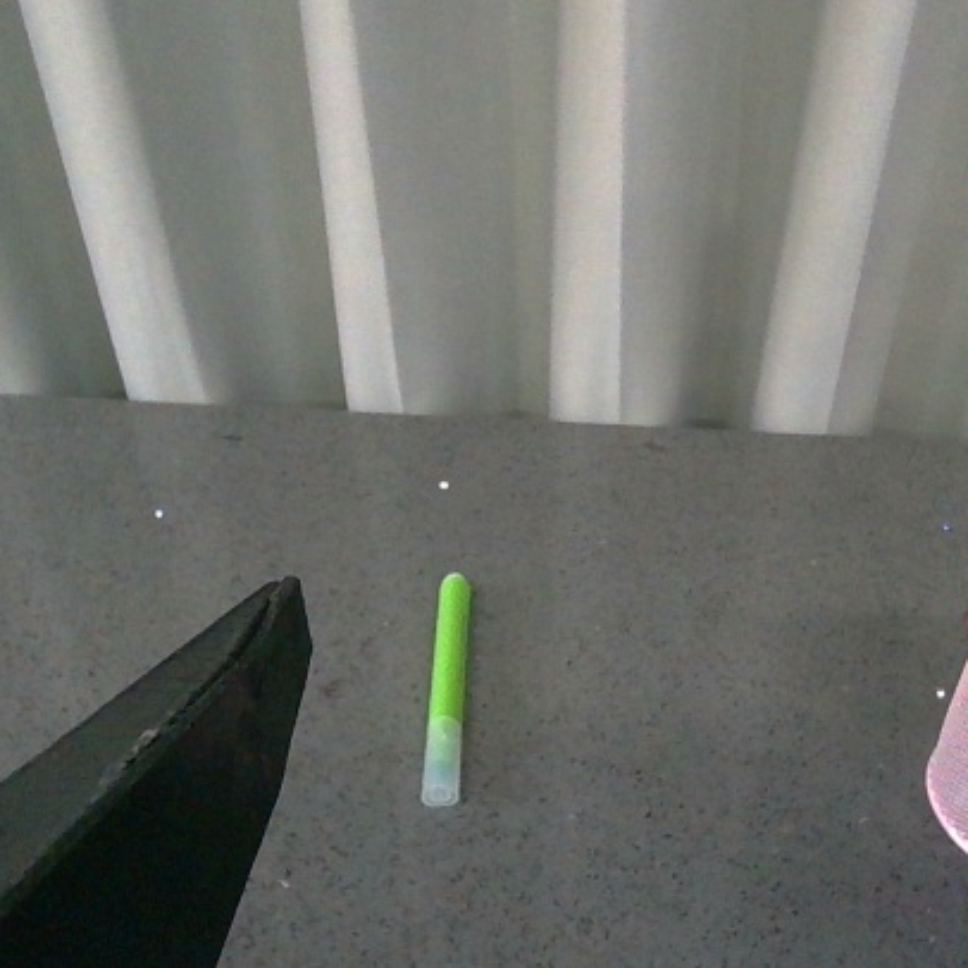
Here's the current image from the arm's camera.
### Q: how far are the fingertips from the green marker? Answer in a sentence.
It's 14.9 in.

